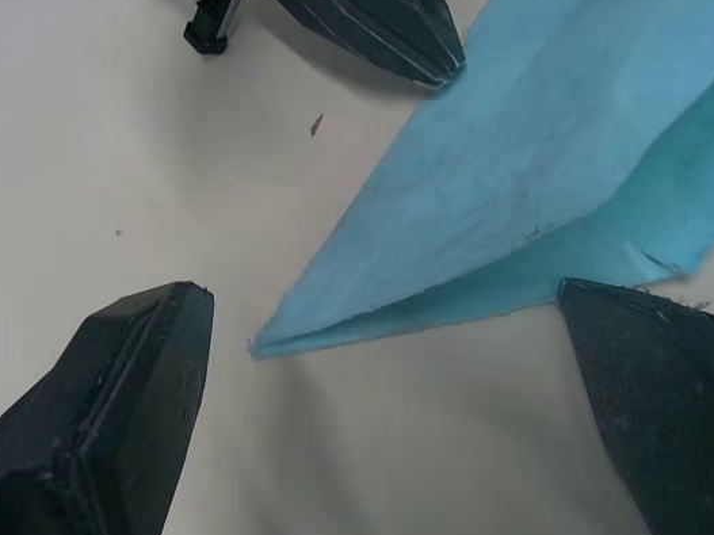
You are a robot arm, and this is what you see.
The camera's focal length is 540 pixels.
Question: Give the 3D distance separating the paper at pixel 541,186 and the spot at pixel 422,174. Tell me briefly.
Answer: About 34 mm.

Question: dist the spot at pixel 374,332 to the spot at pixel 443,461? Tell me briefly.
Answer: The distance is about 32 mm.

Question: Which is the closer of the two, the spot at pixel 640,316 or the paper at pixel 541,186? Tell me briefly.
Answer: That's the spot at pixel 640,316.

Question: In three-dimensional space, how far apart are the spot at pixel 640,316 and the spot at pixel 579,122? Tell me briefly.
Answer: 43 mm or so.

